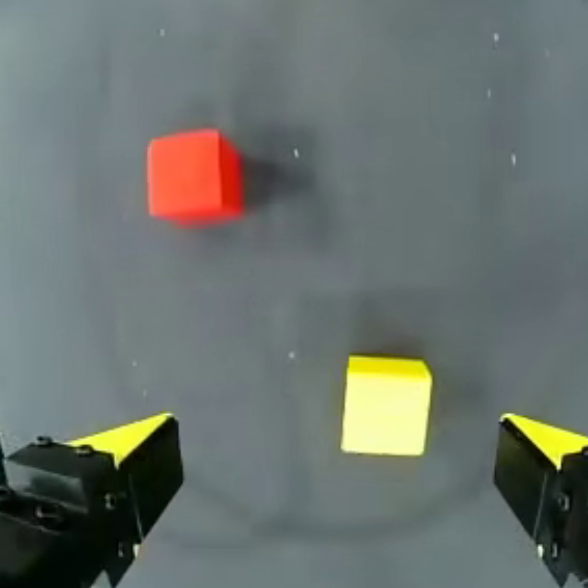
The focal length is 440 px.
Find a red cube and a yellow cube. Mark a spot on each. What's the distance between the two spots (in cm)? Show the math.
Red cube: pixel (196, 188), depth: about 15.3 cm
Yellow cube: pixel (389, 391), depth: about 14.7 cm
Gap across the image: about 10.1 cm
Depth gap = 15.3 - 14.7 = 0.6 cm
Total distance = sqrt(gap across the image^2 + depth gap^2) = sqrt(10.1^2 + 0.6^2) = 10.1 cm
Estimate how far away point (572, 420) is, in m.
0.17
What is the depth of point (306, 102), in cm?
18.4
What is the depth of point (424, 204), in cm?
18.1
